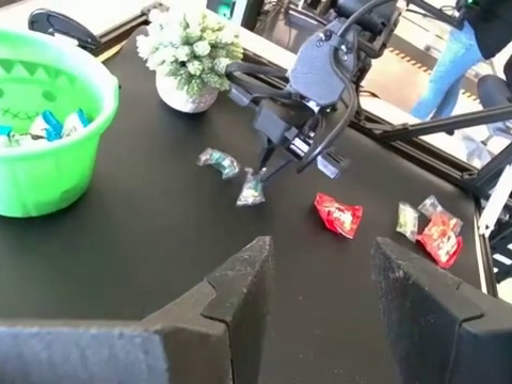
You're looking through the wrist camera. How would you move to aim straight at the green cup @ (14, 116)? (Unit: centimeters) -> Left: 31.7 centimeters, up: 0.8 centimeters
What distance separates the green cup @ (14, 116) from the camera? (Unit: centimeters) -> 37.4 centimeters
